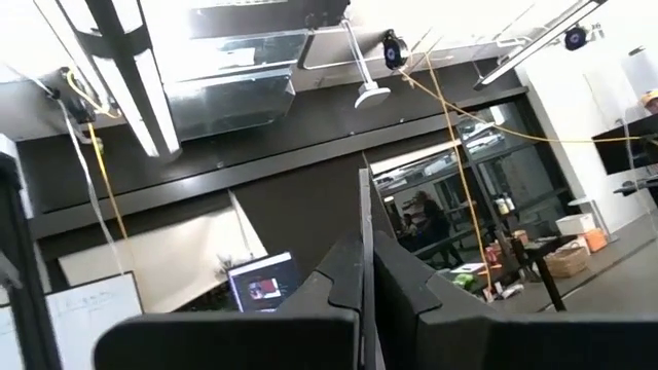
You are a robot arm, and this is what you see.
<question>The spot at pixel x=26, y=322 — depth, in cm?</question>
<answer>52 cm</answer>
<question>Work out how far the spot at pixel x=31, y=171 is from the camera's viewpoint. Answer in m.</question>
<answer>2.66 m</answer>
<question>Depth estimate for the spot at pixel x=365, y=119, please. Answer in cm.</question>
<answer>365 cm</answer>
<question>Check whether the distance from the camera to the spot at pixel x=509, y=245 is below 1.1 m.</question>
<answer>no</answer>
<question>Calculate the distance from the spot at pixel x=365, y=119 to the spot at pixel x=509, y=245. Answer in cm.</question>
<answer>188 cm</answer>
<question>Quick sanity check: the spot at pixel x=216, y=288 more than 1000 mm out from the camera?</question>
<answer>yes</answer>
